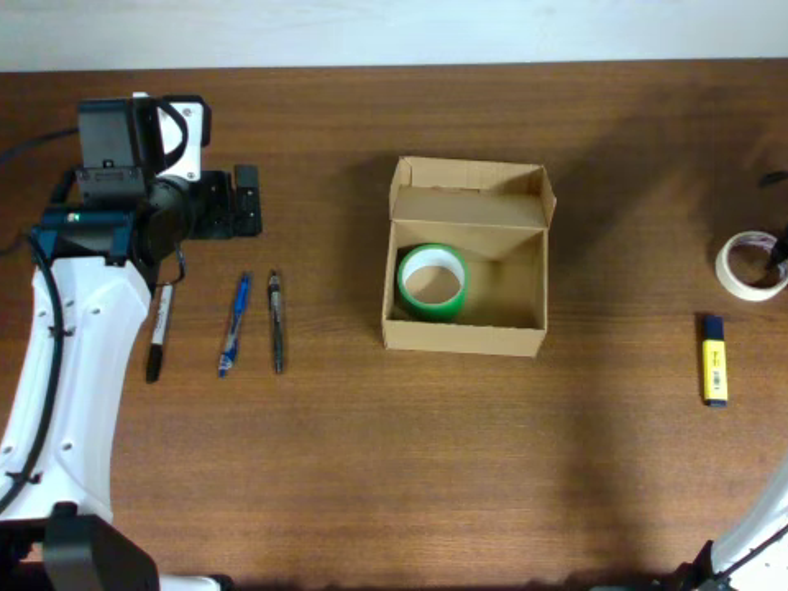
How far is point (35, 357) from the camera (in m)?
0.466
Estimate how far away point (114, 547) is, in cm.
42.5
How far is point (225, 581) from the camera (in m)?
0.699
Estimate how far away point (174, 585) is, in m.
0.592
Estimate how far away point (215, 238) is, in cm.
70.4
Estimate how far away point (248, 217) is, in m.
0.717
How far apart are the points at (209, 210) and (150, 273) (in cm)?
16.2
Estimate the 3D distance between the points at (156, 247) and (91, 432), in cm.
15.2
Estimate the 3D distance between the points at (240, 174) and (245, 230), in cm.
5.3
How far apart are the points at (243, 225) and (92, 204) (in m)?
0.195
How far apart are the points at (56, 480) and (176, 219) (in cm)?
26.7
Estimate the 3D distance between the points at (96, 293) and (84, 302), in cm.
0.9
